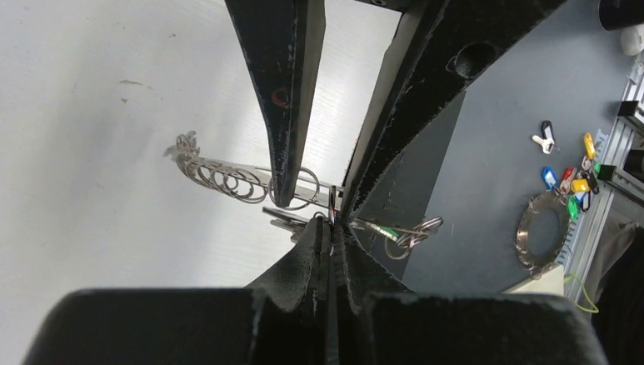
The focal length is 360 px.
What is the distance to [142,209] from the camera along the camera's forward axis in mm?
339

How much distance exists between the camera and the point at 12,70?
28.6 centimetres

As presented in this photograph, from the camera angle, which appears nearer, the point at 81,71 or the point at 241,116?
the point at 81,71

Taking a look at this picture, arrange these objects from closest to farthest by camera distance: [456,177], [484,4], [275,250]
[484,4] < [275,250] < [456,177]

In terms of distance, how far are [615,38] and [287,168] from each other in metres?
0.756

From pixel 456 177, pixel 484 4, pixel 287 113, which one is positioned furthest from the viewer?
pixel 456 177

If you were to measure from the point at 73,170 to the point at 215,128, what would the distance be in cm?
12.3

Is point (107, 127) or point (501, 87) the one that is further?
point (501, 87)

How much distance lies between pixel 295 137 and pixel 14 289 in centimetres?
33.4

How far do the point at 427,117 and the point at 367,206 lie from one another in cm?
35.2

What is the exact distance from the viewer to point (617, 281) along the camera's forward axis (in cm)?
81.8

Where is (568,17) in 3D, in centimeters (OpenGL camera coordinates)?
(38.7, 26.0, -54.6)

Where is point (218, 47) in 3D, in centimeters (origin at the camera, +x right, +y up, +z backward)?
(-9.7, 12.8, -34.4)

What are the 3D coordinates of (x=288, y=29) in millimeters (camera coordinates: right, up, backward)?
(-7, 34, -81)

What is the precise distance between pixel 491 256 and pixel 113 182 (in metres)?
0.518

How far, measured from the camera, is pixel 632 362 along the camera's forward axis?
31.83 inches

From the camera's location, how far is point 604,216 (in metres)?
0.676

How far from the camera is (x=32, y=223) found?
306 millimetres

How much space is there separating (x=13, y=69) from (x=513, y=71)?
1.869 ft

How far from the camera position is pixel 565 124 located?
58.2cm

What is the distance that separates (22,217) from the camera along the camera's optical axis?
0.994 ft

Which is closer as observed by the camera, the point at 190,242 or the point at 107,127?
the point at 107,127

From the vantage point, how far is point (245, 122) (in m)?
0.366
